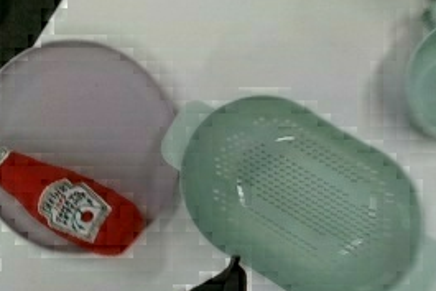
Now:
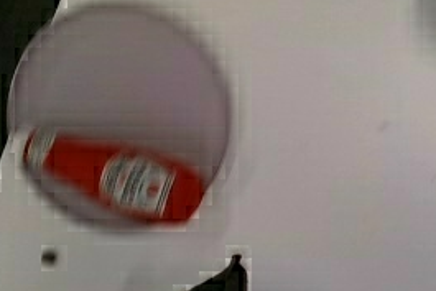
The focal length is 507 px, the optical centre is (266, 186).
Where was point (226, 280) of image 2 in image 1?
on the gripper
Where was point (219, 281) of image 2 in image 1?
on the gripper
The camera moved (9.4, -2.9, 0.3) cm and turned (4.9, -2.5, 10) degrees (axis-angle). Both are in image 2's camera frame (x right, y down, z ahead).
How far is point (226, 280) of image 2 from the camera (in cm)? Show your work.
Same point in image 1: it moves with the camera, so can't triangulate
Estimated depth ≈ 13.9 cm
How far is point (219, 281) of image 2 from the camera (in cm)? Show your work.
Same point in image 1: it moves with the camera, so can't triangulate
Estimated depth ≈ 13.8 cm
